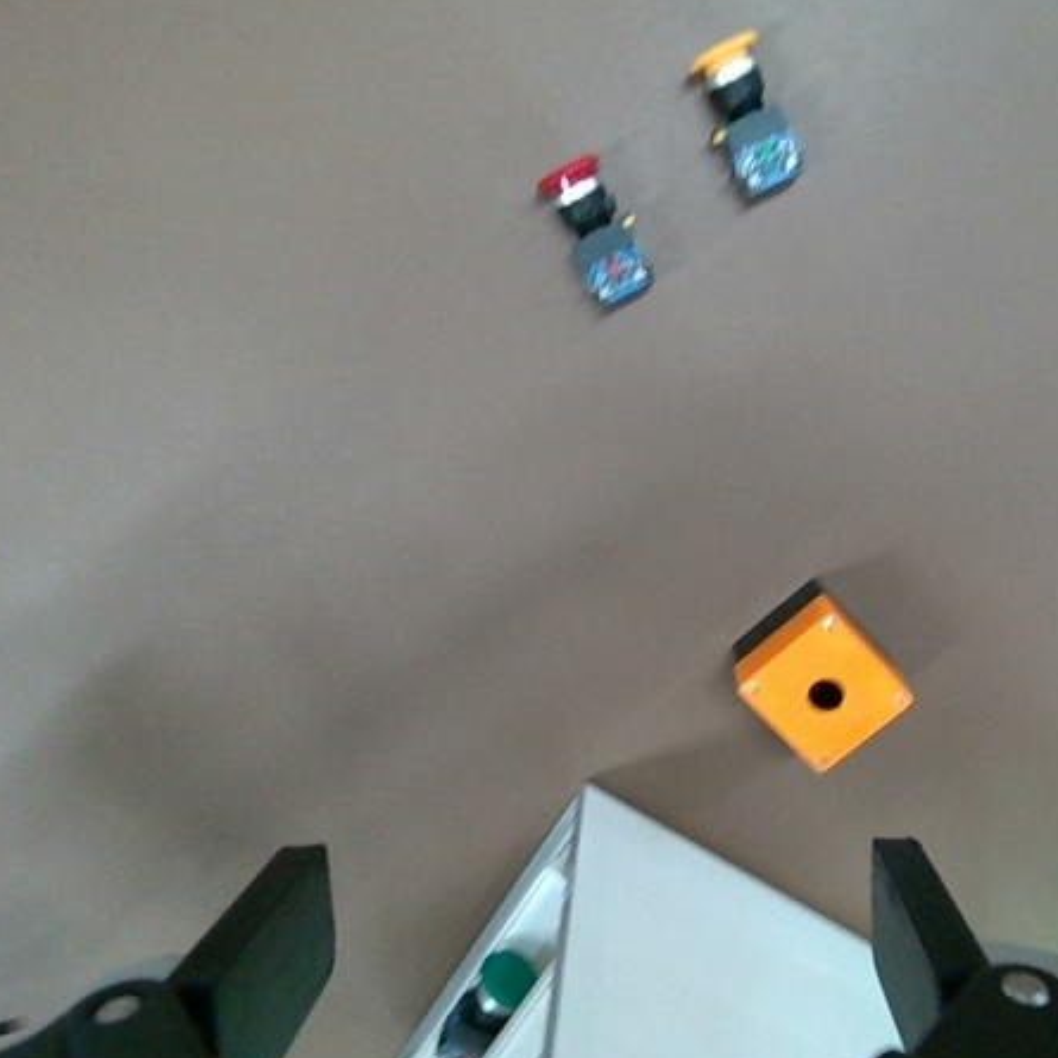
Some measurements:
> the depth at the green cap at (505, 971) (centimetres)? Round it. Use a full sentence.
In camera coordinates, the green cap at (505, 971) has a depth of 55 centimetres.
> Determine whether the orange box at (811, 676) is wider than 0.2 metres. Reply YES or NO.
NO
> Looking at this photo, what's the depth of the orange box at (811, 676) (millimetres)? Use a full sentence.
From the lens, the orange box at (811, 676) is about 536 millimetres away.
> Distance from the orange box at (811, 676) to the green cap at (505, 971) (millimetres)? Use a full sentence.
Measured point to point, the green cap at (505, 971) and the orange box at (811, 676) are 254 millimetres apart.
